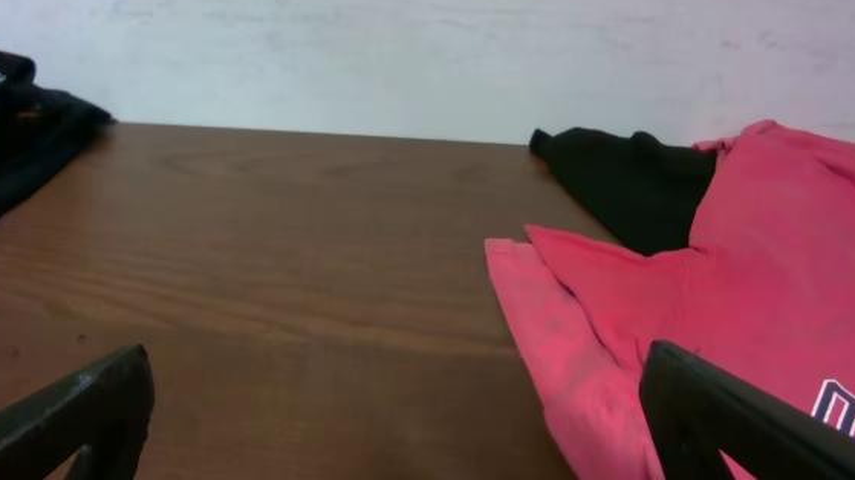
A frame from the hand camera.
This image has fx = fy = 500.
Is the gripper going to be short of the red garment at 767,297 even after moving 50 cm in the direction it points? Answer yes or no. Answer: no
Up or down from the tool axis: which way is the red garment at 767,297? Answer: down
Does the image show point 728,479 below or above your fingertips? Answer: below
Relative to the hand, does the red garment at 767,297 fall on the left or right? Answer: right
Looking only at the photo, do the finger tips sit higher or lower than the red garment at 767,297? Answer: lower
